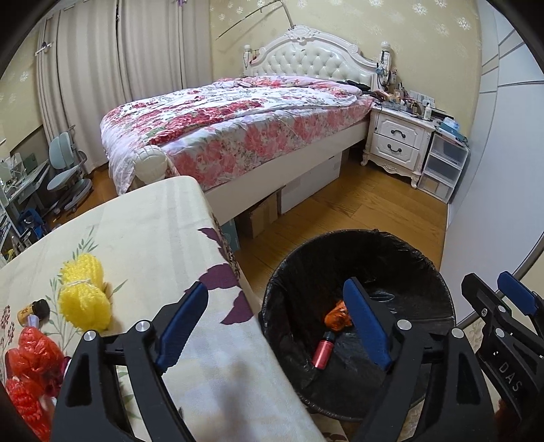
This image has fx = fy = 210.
**In this picture, how far from the camera is the table at pixel (143, 224)? (Unit: centimetres) Leave out the unit.**
23.1

**Taking the black-lined trash bin at pixel (425, 272) as the closer one, how much farther is the white nightstand at pixel (396, 139)? (Unit: centimetres) Leave out the unit.**
105.6

**which of the floral cover at pixel (238, 126) and the orange wrapper at pixel (335, 318) does the camera see from farther away**
floral cover

**Which is nearest the camera out of the surface at (172, 86) and the small red bottle at pixel (321, 354)?**
small red bottle at pixel (321, 354)

**From where this photo was taken, how far away is the surface at (168, 201)? (Unit: centimetres) Leave out the unit.**
26.6

